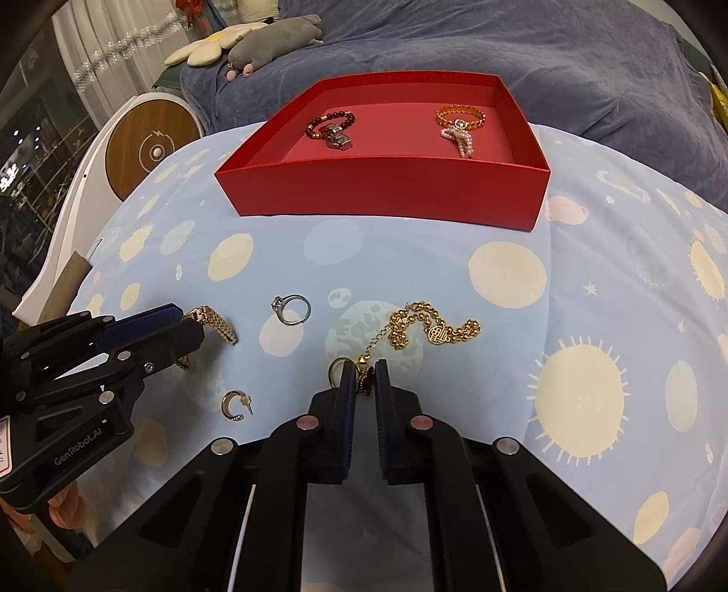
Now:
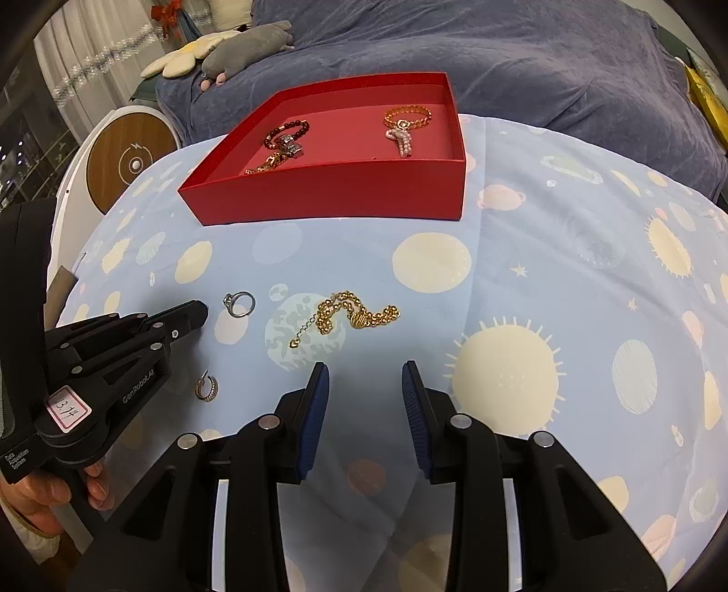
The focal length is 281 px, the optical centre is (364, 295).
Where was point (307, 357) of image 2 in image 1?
hidden
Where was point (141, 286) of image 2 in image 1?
[165, 280]
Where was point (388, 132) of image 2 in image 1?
[443, 131]
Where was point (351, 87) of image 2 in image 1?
[398, 81]
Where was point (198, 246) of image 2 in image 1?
[235, 238]
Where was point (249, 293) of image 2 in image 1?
[303, 296]
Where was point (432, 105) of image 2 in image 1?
[483, 107]
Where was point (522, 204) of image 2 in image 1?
[586, 219]
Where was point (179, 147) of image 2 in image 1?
[202, 136]
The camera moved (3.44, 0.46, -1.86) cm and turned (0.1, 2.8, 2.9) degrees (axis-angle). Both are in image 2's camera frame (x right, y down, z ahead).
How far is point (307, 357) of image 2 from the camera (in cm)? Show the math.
Match in image 1: hidden, so can't triangulate
Depth by eye ≈ 15.2 cm
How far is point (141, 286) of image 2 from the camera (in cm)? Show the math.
Match in image 1: (165, 280)
Lens distortion: too large to triangulate
Depth by eye ≈ 21.6 cm
